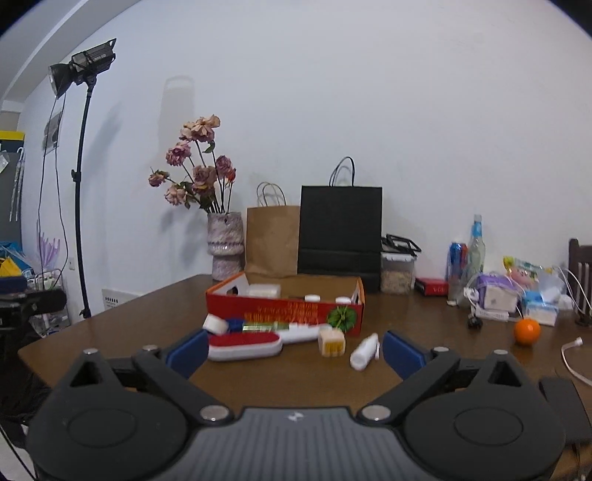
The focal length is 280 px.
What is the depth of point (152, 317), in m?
0.59
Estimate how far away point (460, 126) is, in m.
0.75
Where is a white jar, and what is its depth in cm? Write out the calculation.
Location: (215, 324)
Opposite edges: (204, 320), (227, 330)
Span in the image = sqrt((227 - 204)^2 + (330 - 320)^2) = 25 px
Physical span: about 4.6 cm
Depth = focal length * physical span / span in the image = 280 * 4.6 / 25 = 51.5 cm
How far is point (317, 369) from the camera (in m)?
0.41
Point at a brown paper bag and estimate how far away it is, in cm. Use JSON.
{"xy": [272, 241], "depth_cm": 93.9}
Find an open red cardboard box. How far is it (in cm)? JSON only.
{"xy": [285, 309], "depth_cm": 54.3}
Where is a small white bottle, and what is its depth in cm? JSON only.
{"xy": [365, 352], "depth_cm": 41.9}
